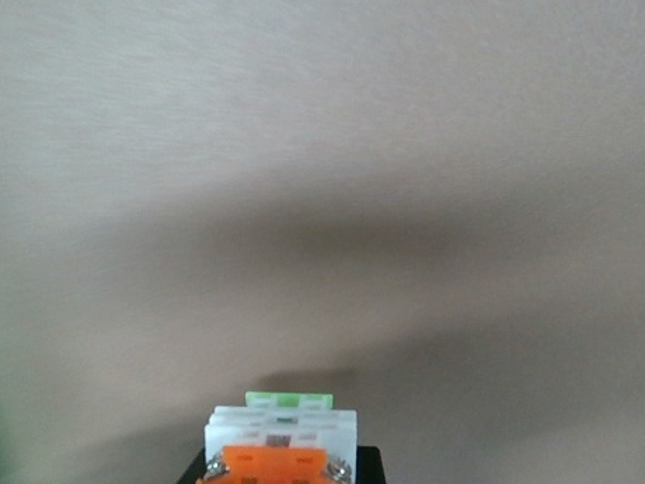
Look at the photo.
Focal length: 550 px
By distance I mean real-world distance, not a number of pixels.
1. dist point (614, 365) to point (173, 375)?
14.3 centimetres
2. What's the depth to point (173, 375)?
16.5 centimetres
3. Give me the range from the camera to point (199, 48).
14.7 centimetres
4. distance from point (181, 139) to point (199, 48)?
2.4 centimetres
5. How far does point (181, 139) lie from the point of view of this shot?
15.2 centimetres
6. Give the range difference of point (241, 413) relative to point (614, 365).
-4.0 centimetres
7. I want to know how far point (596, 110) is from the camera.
15.9 centimetres
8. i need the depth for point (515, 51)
15.4 centimetres
